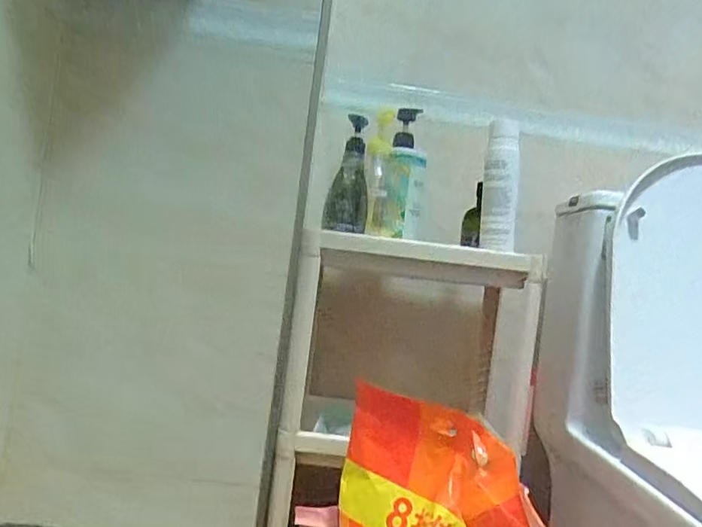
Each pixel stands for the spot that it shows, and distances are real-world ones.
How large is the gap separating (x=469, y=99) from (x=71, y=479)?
886mm

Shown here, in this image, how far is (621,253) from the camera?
0.83 m

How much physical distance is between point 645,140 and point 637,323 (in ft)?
1.72

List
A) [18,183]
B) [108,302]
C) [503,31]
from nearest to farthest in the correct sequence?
1. [18,183]
2. [108,302]
3. [503,31]

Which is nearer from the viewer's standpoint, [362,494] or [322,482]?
[362,494]

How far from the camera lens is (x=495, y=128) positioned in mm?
857

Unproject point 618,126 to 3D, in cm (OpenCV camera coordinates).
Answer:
(53.9, -27.7, 114.3)

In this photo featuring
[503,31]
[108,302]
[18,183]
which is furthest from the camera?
[503,31]

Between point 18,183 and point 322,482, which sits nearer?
point 18,183

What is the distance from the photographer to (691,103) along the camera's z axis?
1207 mm

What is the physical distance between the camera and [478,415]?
3.503 feet

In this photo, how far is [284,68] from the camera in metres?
0.67

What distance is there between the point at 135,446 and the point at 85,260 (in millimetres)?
277

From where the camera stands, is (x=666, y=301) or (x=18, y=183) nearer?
(x=18, y=183)

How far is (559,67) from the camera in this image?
112.0 cm

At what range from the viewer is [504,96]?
1.07 meters

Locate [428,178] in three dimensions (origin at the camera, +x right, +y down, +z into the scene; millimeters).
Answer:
(131, -144, 957)

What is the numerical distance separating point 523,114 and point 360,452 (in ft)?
2.25

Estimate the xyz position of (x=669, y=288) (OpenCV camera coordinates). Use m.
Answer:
(0.474, 0.038, 0.844)

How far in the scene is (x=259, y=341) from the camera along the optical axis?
0.88 meters

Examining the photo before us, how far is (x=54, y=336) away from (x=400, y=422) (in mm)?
485

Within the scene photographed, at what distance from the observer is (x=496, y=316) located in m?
1.00

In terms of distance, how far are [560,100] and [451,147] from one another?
26.8 centimetres
